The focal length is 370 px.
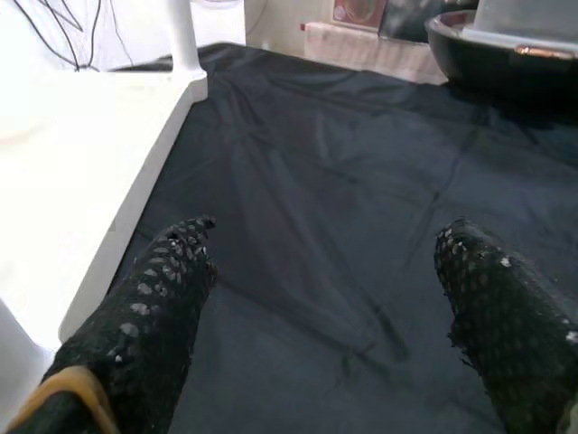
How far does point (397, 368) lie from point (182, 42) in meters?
0.513

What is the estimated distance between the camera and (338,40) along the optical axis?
104.9cm

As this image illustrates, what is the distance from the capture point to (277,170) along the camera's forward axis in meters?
0.393

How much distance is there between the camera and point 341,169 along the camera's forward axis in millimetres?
400

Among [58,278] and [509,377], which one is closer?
[509,377]

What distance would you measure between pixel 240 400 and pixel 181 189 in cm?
22.0

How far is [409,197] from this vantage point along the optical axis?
1.182ft

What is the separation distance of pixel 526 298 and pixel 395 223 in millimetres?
264

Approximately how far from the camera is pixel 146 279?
71mm

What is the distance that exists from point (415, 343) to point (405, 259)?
0.077 metres

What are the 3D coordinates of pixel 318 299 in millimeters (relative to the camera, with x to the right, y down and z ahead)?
(20, 60, 253)

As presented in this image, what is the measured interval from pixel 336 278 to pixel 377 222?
8.1 centimetres

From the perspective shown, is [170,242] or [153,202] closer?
[170,242]

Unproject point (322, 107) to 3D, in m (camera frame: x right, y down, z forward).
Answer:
(0.051, -0.158, 0.547)

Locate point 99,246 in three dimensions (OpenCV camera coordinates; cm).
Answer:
(-13.8, 2.5, 26.6)

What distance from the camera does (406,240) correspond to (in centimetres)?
30.8

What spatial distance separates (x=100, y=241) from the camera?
10.59 inches

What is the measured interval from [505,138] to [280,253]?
1.227 ft

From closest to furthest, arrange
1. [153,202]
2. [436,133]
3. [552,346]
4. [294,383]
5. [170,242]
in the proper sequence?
[552,346]
[170,242]
[294,383]
[153,202]
[436,133]

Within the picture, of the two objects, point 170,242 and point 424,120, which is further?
point 424,120

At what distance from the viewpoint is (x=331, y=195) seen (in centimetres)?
35.9

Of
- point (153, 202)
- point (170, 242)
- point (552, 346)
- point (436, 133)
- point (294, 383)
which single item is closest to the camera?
point (552, 346)

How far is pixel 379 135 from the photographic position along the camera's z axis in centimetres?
47.7
